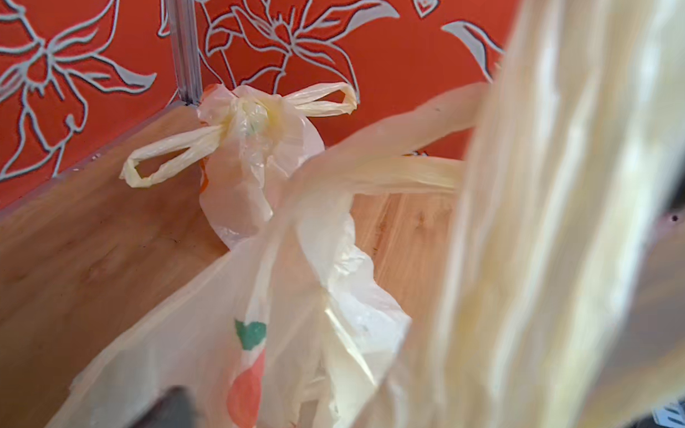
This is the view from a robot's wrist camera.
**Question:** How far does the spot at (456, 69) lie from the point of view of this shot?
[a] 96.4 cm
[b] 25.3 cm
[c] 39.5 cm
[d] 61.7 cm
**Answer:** d

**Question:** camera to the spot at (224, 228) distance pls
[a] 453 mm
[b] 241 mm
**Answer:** a

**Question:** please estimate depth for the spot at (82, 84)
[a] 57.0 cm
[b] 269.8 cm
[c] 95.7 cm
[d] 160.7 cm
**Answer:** a

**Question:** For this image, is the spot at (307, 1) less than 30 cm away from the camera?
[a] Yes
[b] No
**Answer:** b

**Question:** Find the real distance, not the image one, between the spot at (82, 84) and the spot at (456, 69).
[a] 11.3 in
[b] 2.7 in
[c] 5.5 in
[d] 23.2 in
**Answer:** d

